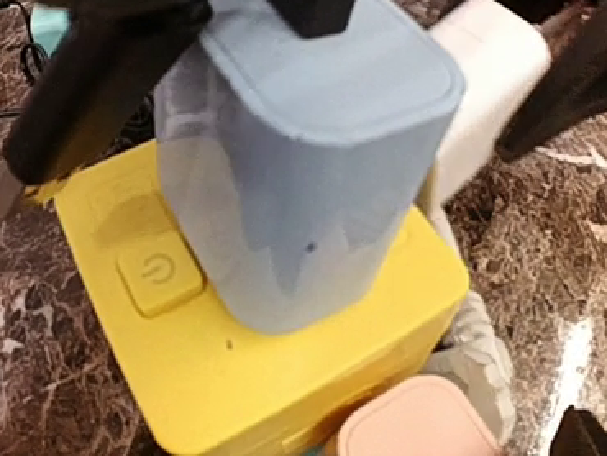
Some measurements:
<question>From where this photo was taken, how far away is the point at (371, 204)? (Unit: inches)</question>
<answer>2.6 in</answer>
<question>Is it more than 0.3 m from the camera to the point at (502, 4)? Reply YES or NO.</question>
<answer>NO</answer>
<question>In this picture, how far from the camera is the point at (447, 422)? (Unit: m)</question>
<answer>0.099 m</answer>
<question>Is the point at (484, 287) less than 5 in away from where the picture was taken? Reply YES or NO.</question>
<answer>NO</answer>
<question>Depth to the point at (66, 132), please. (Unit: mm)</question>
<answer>58 mm</answer>
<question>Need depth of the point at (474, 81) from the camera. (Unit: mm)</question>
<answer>115 mm</answer>
